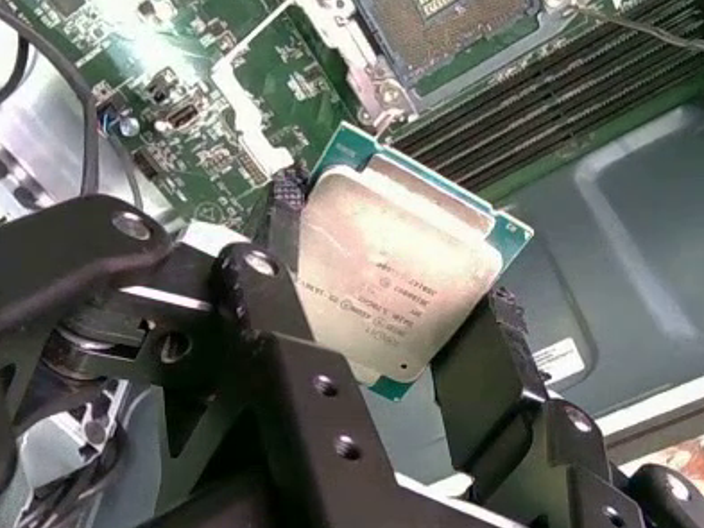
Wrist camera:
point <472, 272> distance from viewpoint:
0.146 metres.
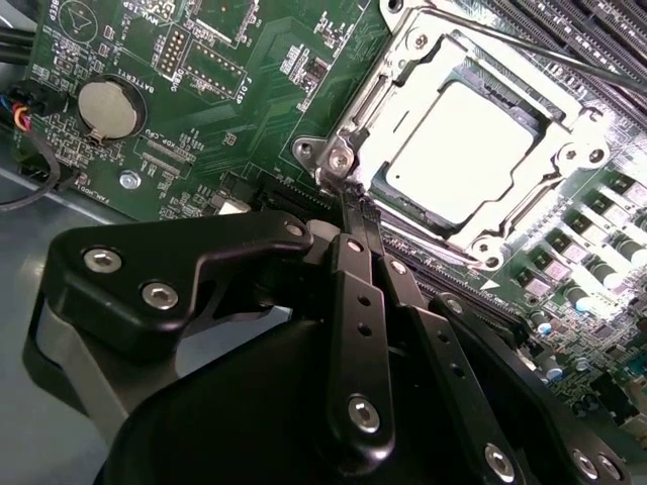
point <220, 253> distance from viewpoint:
0.089 metres.
